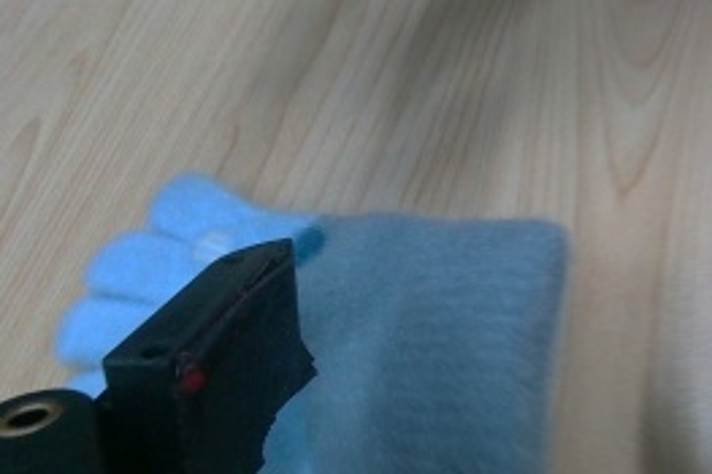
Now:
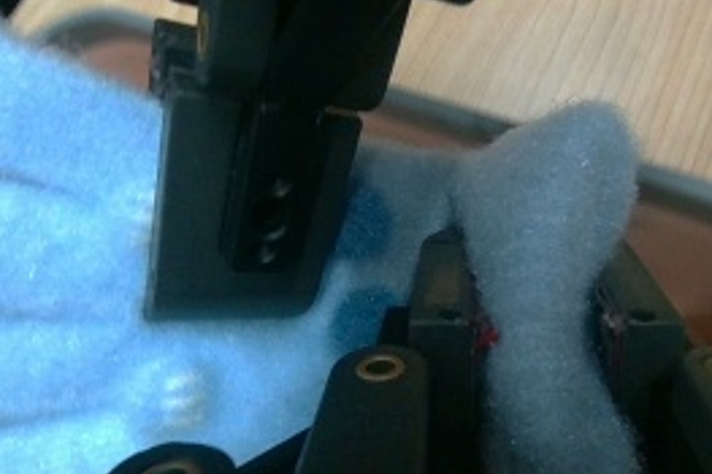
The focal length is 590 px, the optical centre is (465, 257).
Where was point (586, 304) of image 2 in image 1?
moved
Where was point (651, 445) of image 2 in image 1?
moved
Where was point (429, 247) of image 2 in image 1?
moved
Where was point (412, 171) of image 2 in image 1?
moved
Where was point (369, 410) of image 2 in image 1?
on the gripper
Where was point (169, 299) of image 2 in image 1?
on the gripper
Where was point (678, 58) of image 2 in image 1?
out of view
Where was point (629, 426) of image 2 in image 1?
moved
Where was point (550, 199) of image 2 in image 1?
moved
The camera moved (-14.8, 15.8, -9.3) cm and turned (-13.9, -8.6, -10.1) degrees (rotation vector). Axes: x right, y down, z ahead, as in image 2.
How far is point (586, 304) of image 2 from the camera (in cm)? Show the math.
Match in image 1: it moved, so can't triangulate
Estimated depth ≈ 8.2 cm
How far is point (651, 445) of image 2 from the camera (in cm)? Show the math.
Match in image 1: it moved, so can't triangulate
Estimated depth ≈ 7.6 cm
